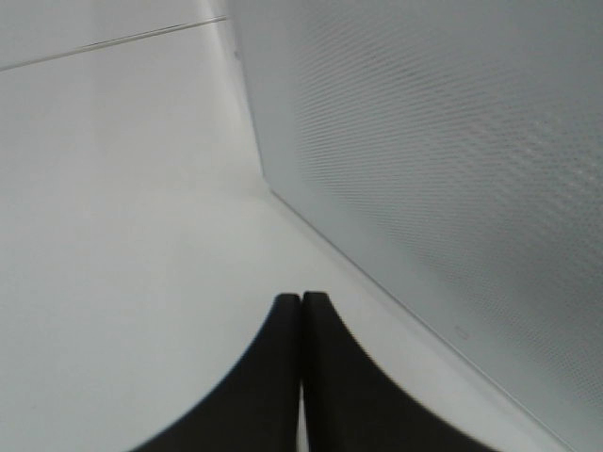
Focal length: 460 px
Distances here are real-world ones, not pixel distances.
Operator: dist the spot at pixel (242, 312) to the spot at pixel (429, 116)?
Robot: about 8.1 inches
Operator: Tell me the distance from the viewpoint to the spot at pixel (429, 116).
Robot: about 7.1 inches
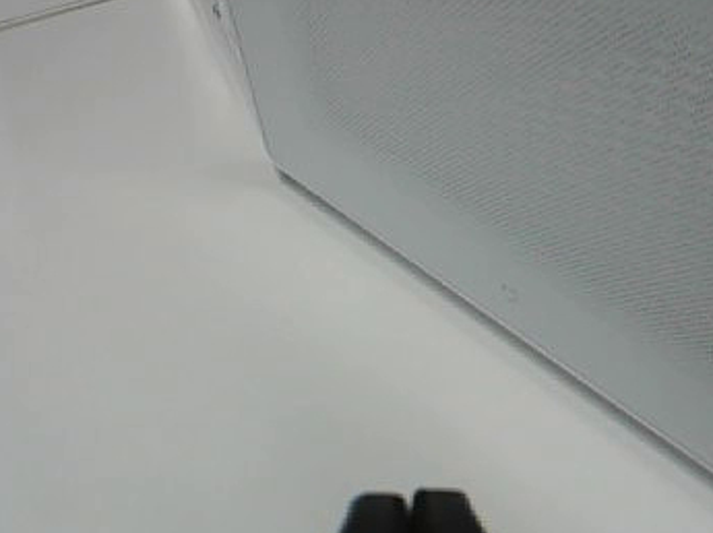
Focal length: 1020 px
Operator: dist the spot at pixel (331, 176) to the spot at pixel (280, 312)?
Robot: about 3.0 inches
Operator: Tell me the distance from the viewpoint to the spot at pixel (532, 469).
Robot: about 16.2 inches
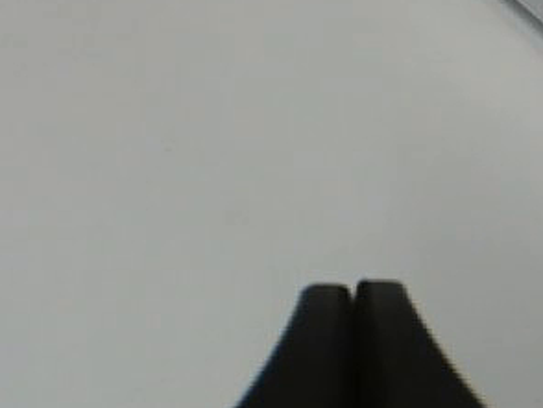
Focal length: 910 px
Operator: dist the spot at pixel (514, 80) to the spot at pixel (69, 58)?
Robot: about 10.1 inches
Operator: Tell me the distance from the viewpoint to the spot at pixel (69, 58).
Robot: about 21.3 inches
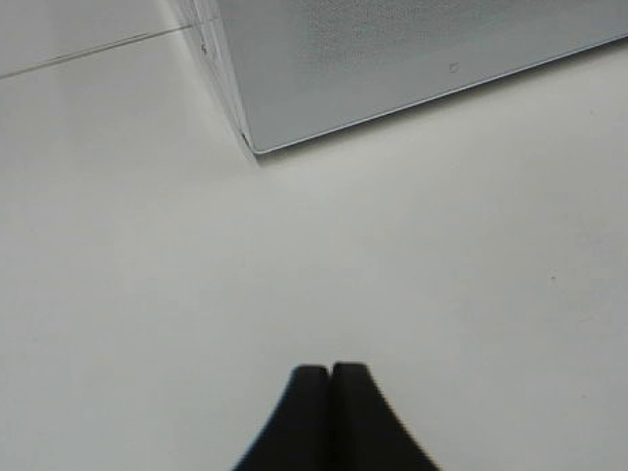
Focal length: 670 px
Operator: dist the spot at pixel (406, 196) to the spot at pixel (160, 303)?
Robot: about 7.7 inches
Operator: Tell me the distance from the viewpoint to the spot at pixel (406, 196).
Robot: about 19.8 inches
